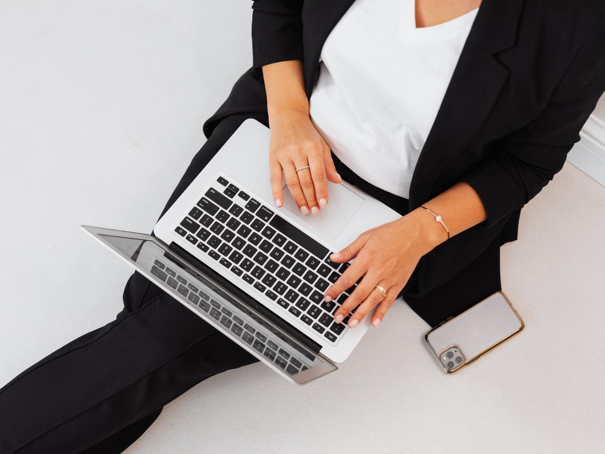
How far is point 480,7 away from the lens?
0.71 metres

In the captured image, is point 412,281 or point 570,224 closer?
point 412,281

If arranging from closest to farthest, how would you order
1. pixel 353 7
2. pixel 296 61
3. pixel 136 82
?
pixel 353 7, pixel 296 61, pixel 136 82

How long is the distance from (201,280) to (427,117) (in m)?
0.46

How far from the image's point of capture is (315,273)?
2.96 feet

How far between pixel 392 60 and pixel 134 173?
853mm

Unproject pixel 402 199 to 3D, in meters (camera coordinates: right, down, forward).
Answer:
(0.20, -0.05, 1.01)

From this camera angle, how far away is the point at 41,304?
128 cm

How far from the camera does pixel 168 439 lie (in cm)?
119

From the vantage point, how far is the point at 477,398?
3.95 feet

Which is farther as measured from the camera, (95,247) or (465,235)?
(95,247)

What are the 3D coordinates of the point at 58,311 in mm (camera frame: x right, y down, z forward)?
(-615, 212, 1277)

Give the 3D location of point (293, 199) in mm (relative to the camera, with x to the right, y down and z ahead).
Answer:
(-17, -52, 941)

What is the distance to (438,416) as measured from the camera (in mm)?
1197

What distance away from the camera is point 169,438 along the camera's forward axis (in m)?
1.19

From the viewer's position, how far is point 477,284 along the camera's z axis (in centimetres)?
123

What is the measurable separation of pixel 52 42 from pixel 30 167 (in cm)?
40

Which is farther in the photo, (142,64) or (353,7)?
(142,64)

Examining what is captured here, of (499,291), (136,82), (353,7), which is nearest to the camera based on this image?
(353,7)

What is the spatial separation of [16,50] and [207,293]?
1.15 meters

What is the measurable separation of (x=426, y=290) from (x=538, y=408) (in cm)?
45

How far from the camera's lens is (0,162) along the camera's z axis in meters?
1.39

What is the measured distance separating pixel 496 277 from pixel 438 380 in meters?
0.29
